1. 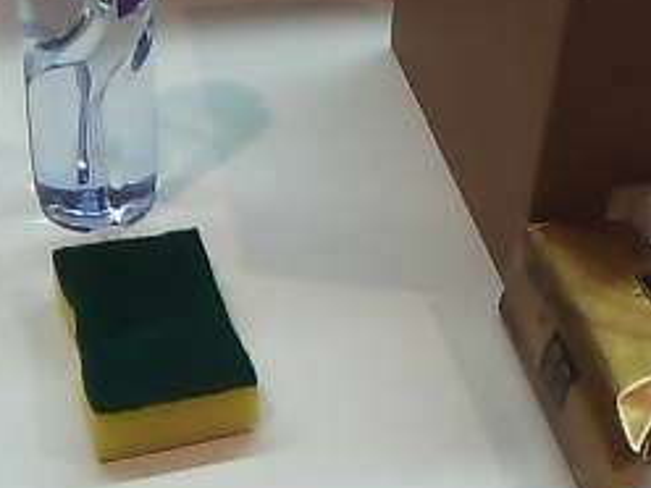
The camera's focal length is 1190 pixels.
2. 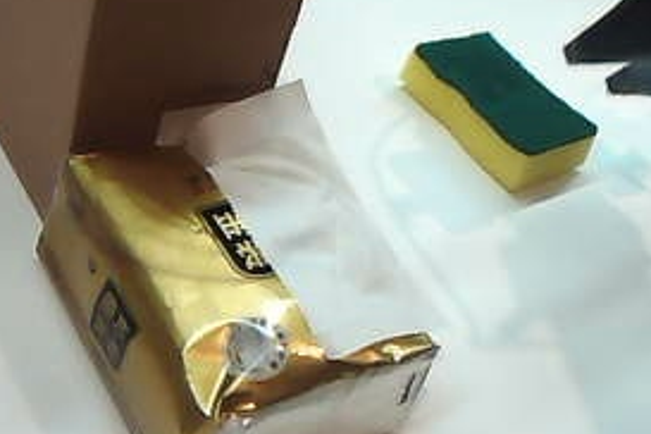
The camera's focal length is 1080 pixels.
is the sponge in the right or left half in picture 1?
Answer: left
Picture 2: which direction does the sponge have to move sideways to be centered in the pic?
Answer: left
